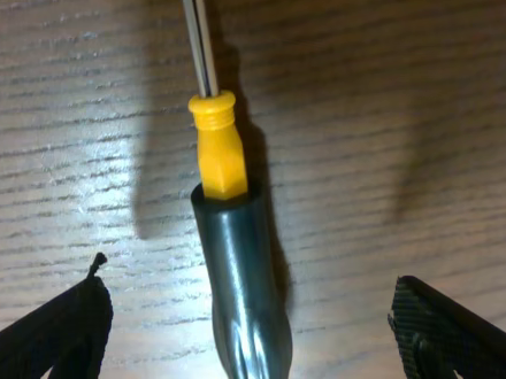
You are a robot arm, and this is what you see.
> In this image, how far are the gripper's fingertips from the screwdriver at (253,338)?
0.6 in
